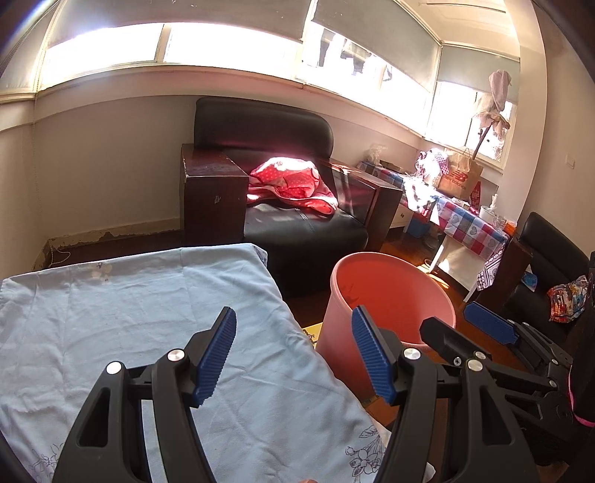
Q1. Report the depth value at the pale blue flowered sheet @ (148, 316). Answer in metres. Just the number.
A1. 0.247

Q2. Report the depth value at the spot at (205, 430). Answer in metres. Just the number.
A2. 0.154

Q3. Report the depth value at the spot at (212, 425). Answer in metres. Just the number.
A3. 0.160

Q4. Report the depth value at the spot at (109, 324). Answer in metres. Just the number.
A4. 0.213

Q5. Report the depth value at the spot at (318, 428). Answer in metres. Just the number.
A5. 0.175

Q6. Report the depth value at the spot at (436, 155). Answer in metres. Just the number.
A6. 1.443

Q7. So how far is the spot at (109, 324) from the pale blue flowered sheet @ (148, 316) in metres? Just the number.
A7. 0.060

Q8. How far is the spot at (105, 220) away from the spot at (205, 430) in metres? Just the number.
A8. 1.389

